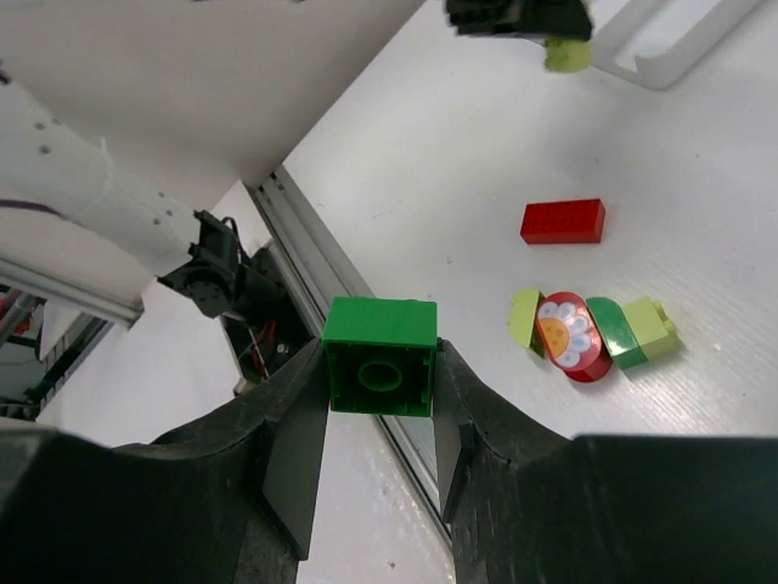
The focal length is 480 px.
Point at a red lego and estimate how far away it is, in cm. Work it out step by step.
Location: (561, 222)
Edges: (523, 222), (603, 220)
Span in pixels = √((603 − 523)² + (222 − 220)²) = 80 px
True span ≈ 6.5 cm
Distance = focal length × true span ÷ span in pixels = 480 × 6.5 ÷ 80 = 39.0 cm
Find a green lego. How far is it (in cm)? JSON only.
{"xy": [379, 343], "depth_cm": 13.1}
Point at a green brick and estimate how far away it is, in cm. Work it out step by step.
Location: (525, 303)
Edges: (525, 288), (526, 348)
Span in pixels = √((526 − 525)² + (348 − 288)²) = 60 px
True span ≈ 4.8 cm
Distance = focal length × true span ÷ span in pixels = 480 × 4.8 ÷ 60 = 38.4 cm
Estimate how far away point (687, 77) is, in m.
0.402
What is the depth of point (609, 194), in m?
0.399
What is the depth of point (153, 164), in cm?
71.8
